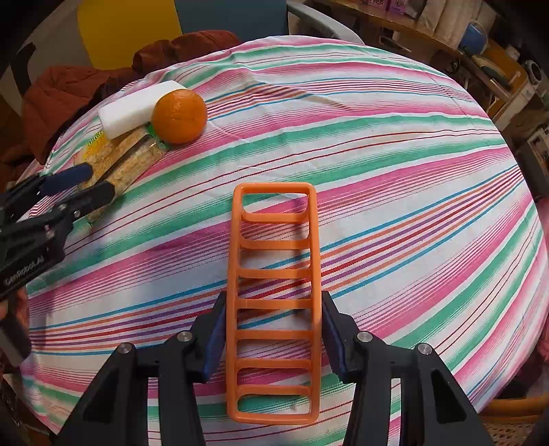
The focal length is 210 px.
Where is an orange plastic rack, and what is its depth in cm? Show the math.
Pixel: (231, 329)
Opposite edges: (227, 303), (321, 303)
Apparent size = 321 - 227 = 94 px
Physical size ~ 4.8 cm
Depth = focal length * physical size / apparent size = 210 * 4.8 / 94 = 10.7 cm
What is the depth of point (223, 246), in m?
0.141
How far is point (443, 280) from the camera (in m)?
0.126
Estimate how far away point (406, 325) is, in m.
0.120
